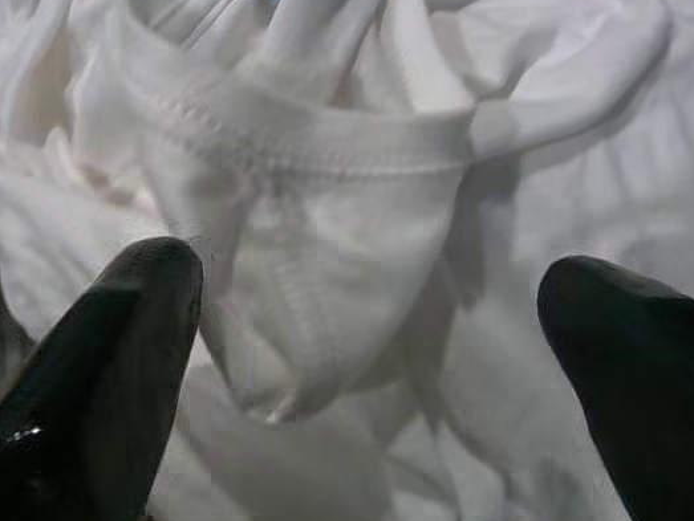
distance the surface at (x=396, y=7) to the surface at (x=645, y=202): 10cm
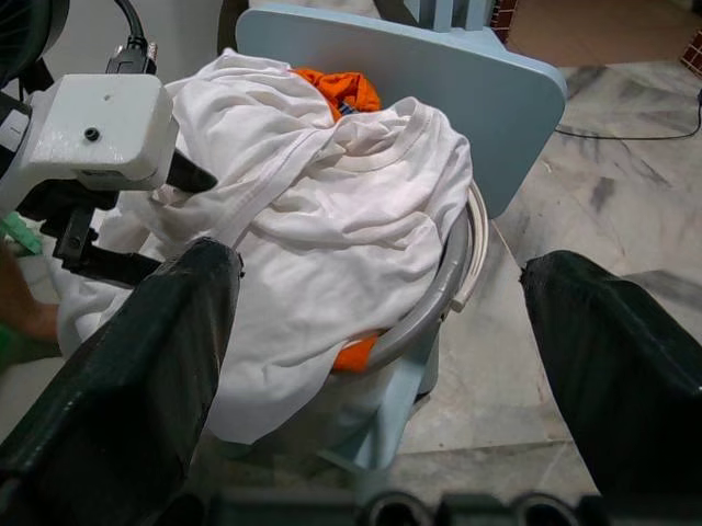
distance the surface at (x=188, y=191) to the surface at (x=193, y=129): 5cm
